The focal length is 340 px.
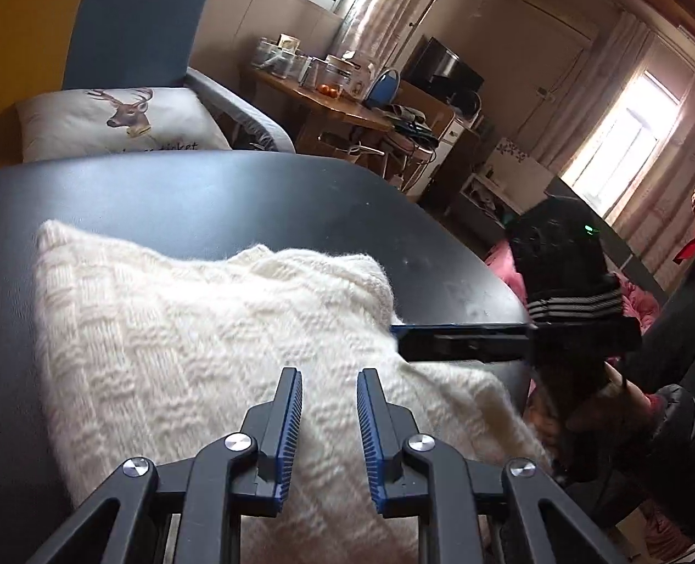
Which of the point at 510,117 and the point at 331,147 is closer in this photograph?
the point at 331,147

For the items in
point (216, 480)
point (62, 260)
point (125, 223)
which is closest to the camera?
point (216, 480)

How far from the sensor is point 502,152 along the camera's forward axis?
2625mm

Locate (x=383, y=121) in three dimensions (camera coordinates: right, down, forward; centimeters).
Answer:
(17.4, -74.2, 143.3)

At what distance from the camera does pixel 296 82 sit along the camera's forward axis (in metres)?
1.183

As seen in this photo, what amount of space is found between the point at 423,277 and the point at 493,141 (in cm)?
276.8

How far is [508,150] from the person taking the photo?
2595mm

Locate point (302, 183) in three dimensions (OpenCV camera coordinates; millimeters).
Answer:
(-71, -160, 529)

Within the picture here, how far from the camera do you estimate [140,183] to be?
328 millimetres

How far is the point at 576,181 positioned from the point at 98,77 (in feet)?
10.791

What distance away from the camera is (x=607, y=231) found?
2344 millimetres

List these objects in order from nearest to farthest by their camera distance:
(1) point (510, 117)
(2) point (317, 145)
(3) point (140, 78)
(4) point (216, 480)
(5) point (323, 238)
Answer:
1. (4) point (216, 480)
2. (5) point (323, 238)
3. (3) point (140, 78)
4. (2) point (317, 145)
5. (1) point (510, 117)

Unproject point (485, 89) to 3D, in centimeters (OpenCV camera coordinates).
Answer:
(125.1, -170.9, 247.0)

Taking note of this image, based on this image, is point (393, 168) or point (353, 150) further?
point (393, 168)

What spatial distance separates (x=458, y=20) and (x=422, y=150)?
137.7 centimetres

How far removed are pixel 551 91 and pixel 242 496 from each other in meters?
3.312

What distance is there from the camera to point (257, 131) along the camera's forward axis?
70.2 centimetres

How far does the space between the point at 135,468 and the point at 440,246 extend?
619 mm

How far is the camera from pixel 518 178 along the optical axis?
8.584ft

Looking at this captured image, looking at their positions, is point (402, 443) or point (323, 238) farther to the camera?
point (323, 238)

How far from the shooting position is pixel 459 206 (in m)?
2.818

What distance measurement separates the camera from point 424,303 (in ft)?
1.432

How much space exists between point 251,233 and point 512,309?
49.2 centimetres
